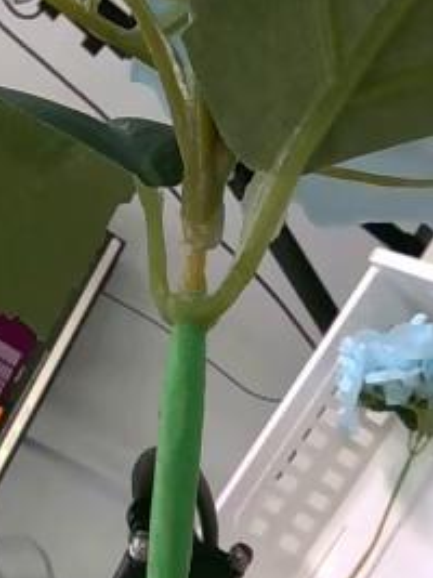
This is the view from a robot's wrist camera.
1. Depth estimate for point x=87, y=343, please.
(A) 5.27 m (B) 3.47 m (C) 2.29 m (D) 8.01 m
(C) 2.29 m
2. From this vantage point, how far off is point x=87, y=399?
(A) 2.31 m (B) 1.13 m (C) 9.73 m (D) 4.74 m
(A) 2.31 m
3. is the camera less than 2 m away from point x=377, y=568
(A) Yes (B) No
(A) Yes
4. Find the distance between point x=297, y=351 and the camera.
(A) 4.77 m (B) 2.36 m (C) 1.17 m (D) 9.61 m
(B) 2.36 m
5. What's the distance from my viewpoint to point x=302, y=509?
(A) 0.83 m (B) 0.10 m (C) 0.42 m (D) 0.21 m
(A) 0.83 m
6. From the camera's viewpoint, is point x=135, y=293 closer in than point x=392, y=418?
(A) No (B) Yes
(A) No
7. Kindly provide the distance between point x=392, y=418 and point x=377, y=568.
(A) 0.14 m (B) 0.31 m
(A) 0.14 m
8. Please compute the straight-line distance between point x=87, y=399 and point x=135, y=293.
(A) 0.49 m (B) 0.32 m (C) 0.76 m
(B) 0.32 m
